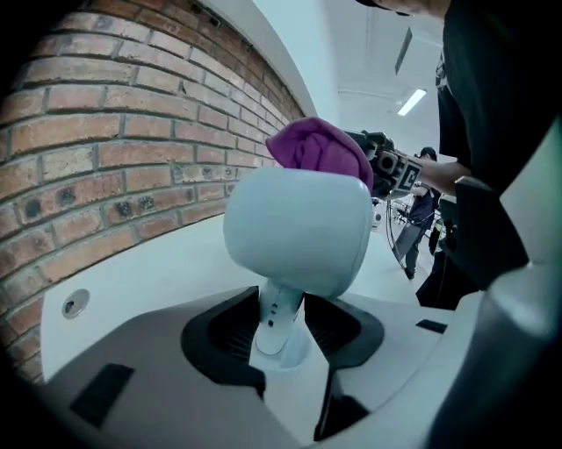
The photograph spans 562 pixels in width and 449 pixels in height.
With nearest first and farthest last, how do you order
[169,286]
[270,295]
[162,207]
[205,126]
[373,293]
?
[270,295]
[169,286]
[373,293]
[162,207]
[205,126]

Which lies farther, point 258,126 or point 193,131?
point 258,126

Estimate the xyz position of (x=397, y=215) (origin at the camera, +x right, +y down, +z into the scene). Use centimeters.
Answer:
(392.6, -27.8, 359.0)

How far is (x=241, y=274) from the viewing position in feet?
0.754

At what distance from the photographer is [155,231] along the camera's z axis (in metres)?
0.267

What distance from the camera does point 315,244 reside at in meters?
0.058

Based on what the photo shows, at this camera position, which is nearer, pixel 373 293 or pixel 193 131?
pixel 373 293

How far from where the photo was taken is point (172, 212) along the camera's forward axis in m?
0.303

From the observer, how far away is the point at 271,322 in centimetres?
8.8

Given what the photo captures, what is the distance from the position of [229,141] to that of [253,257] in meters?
0.494

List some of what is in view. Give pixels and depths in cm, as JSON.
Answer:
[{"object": "thin stem", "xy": [277, 317], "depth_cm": 8.6}]

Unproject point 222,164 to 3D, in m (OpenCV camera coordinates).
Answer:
(-0.198, -0.207, 0.421)

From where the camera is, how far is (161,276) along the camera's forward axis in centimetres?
17.9

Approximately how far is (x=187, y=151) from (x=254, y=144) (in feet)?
1.067

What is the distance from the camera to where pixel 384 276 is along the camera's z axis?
0.250m

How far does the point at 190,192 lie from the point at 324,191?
40.3cm

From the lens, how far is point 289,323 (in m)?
0.086

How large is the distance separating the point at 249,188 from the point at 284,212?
0.93 inches
